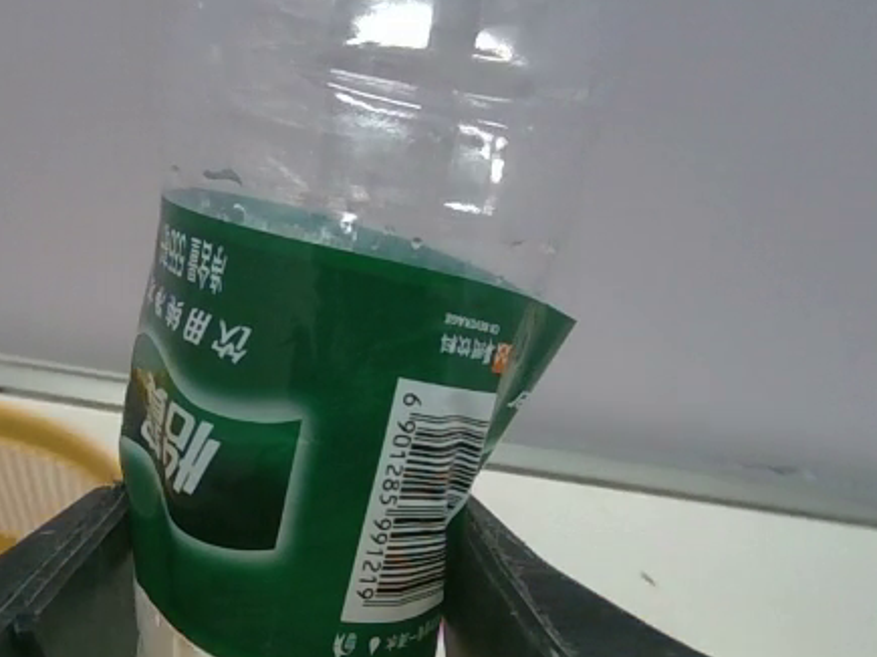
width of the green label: 2 inches
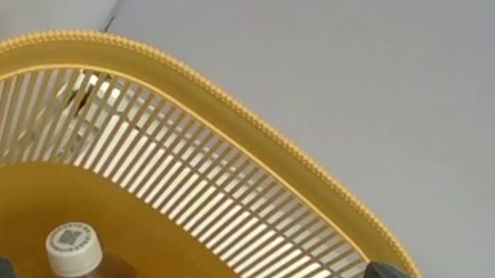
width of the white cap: 1 inch
